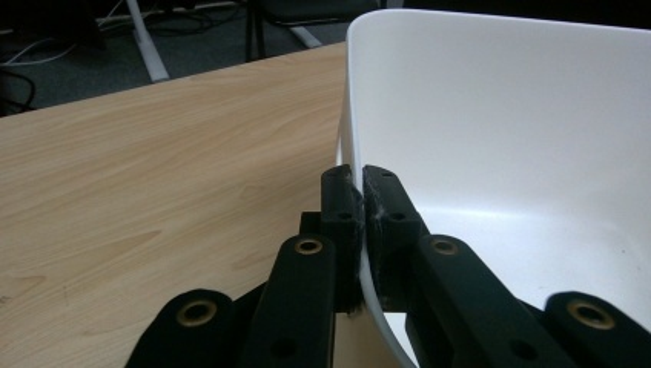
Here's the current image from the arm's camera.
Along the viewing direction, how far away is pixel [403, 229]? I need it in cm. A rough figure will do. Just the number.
8
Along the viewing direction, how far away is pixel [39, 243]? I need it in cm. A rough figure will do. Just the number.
23
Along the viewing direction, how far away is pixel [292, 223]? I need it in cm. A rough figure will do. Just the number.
26
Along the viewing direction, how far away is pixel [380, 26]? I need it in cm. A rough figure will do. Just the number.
18
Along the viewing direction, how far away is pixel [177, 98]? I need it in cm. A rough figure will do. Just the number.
35
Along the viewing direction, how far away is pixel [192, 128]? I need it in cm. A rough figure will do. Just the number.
32
